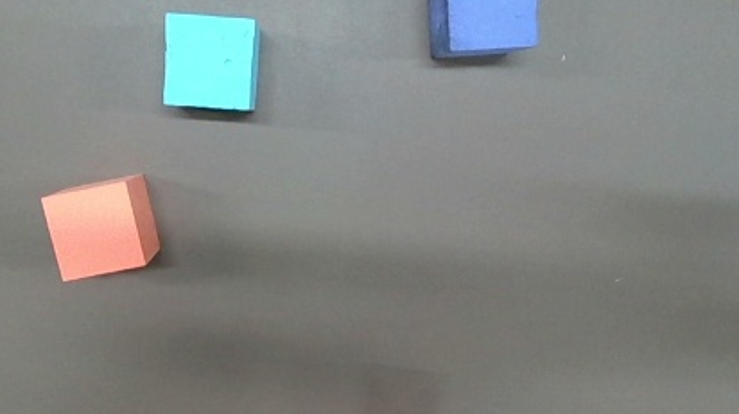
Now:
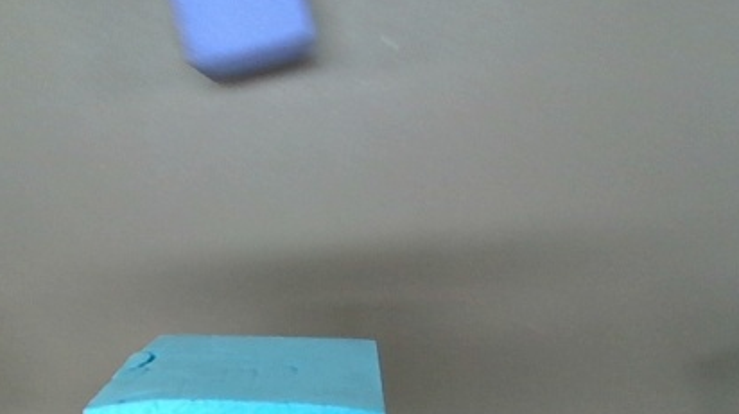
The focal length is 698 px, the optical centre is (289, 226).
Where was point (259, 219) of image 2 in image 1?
[441, 167]
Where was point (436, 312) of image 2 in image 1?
[551, 257]
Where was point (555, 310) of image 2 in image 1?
[632, 269]
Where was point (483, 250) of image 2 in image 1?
[593, 217]
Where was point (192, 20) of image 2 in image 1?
[458, 19]
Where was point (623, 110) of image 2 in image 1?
[710, 136]
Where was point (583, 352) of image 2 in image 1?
[645, 302]
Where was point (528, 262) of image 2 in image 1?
[621, 232]
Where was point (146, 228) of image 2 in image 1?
[358, 159]
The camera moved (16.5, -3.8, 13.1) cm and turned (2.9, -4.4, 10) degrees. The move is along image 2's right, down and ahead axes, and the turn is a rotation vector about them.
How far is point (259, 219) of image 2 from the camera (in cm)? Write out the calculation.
In image 1: (441, 167)
Lens distortion: small
Corrected for the turn = (441, 167) rotated by (-2.9, 4.4, -10) degrees = (487, 171)
Shift in x = 487 − 259 = 228 px
Pixels from centre = 487 − 289 = 198 px
Depth = (focal length × move right − pixels from centre × move ahead) / shift = (698 × 16.5 − 198 × 13.1) / 228 = (11517 − 2593.8) / 228 = 8923.2 / 228 = 39.1 cm
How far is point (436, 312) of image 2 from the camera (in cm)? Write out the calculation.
In image 1: (551, 257)
Lens distortion: small
Corrected for the turn = (551, 257) rotated by (-2.9, 4.4, -10) degrees = (619, 242)
Shift in x = 619 − 436 = 183 px
Pixels from centre = 619 − 289 = 330 px
Depth = (focal length × move right − pixels from centre × move ahead) / shift = (698 × 16.5 − 330 × 13.1) / 183 = (11517 − 4323) / 183 = 7194 / 183 = 39.3 cm
